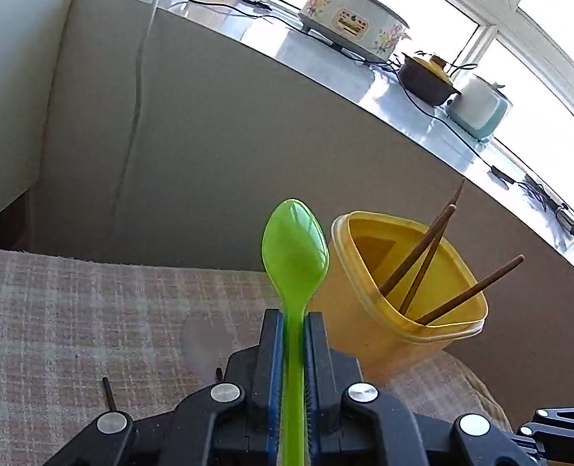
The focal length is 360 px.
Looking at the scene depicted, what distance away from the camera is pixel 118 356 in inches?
9.52

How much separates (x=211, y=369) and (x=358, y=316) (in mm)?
130

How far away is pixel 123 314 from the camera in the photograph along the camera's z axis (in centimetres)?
26.9

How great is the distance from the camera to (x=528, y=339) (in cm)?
51.2

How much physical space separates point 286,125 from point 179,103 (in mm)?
126

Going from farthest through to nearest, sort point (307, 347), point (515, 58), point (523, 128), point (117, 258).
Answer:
point (523, 128), point (515, 58), point (117, 258), point (307, 347)

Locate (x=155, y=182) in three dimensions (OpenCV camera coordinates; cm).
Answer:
(-17.1, -6.6, 44.8)

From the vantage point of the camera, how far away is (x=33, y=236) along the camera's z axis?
1.781ft

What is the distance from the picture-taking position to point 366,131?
38.1 cm

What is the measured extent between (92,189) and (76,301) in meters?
0.269

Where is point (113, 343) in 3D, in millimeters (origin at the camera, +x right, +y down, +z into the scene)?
(-133, 85, 247)

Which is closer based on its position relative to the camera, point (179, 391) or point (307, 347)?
point (307, 347)

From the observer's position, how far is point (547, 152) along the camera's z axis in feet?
3.505

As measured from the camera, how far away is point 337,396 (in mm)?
81

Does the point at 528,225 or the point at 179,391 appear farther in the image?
the point at 528,225

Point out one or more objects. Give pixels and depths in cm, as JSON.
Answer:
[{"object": "green spoon", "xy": [295, 247], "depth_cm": 12.9}]

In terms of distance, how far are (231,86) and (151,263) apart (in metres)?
0.292

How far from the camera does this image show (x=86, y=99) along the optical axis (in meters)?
0.395
